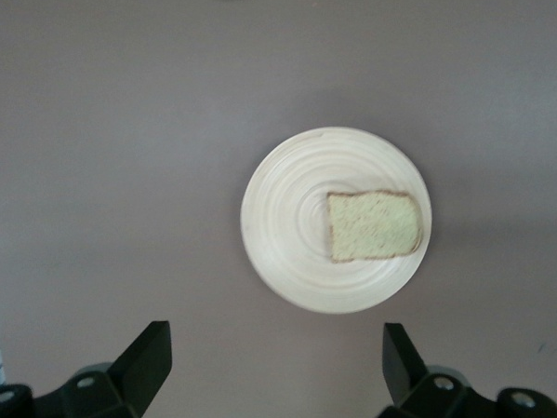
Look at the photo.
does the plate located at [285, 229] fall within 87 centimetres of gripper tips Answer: yes
